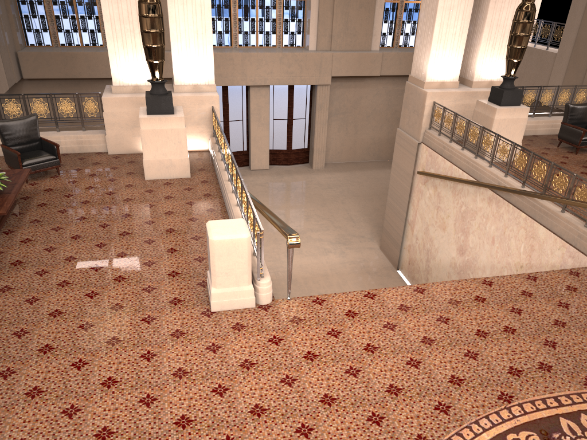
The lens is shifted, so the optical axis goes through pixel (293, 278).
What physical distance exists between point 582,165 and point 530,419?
23.1ft

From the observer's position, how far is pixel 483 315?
16.7 feet

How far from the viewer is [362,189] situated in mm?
15804

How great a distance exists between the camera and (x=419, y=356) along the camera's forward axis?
4.54m

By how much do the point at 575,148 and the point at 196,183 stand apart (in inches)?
298

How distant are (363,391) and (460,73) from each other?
8.62m

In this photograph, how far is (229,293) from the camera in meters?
4.95

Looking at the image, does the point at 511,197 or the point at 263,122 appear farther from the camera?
the point at 263,122

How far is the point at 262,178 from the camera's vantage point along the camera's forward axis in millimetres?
16297

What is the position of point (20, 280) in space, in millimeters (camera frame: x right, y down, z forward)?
(-2898, 27, 5370)

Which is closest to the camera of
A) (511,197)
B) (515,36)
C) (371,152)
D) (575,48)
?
(511,197)

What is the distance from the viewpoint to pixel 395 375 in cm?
431

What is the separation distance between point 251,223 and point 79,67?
11.4 meters

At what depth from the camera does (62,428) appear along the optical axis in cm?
372

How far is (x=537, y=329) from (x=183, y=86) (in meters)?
6.95

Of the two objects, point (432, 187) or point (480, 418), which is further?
point (432, 187)

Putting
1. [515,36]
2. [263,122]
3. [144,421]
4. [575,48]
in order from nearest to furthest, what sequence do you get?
[144,421]
[515,36]
[575,48]
[263,122]

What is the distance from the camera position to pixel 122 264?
5720 mm

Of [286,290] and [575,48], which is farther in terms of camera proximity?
[575,48]

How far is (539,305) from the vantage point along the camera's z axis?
5.30 meters

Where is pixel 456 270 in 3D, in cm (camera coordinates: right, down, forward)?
(298, -13, 927)

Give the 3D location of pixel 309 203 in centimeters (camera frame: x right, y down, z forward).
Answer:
(48, -217, 1472)

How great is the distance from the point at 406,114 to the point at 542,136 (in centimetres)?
298
